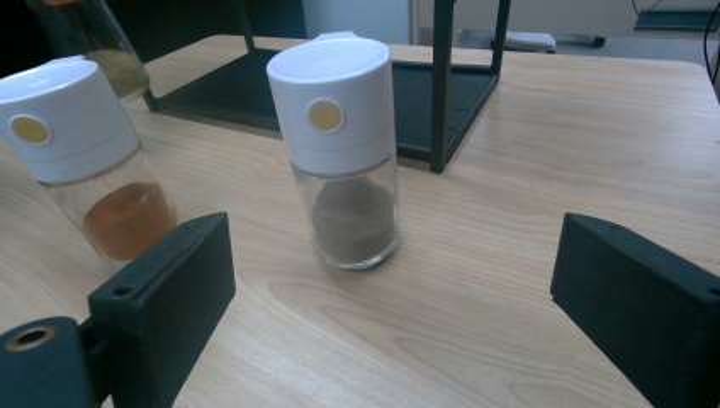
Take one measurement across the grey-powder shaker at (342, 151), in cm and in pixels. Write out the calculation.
Actual size ≈ 5.5 cm
Edge pixels: (289, 155), (394, 148)
Size in the image = √((394 − 289)² + (155 − 148)²) = 105 px
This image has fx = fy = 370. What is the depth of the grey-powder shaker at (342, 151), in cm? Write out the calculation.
Depth = focal length × actual size ÷ size in the image = 370 × 5.5 ÷ 105 = 19.4 cm
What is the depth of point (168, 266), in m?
0.067
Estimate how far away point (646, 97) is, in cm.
38.6
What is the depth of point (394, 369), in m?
0.191
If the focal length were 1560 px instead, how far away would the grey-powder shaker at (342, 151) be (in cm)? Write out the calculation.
Depth = focal length × actual size ÷ size in the image = 1560 × 5.5 ÷ 105 = 81.7 cm
